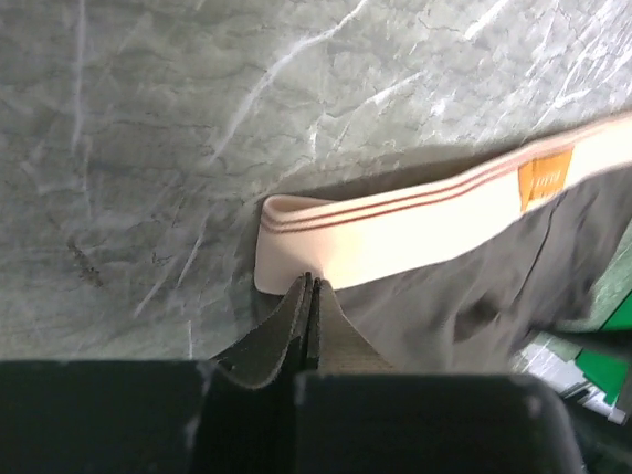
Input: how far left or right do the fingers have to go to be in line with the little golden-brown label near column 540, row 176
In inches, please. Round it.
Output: Around 4 in to the right.
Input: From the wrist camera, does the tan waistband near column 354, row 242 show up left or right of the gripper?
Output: Confirmed: right.
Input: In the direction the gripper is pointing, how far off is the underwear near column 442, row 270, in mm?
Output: Roughly 47 mm.
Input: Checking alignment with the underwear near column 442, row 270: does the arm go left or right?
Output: The answer is right.
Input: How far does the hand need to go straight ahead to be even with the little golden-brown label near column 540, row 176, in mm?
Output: 81 mm or so.
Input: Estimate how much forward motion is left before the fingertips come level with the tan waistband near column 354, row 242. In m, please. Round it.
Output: Around 0.02 m forward.
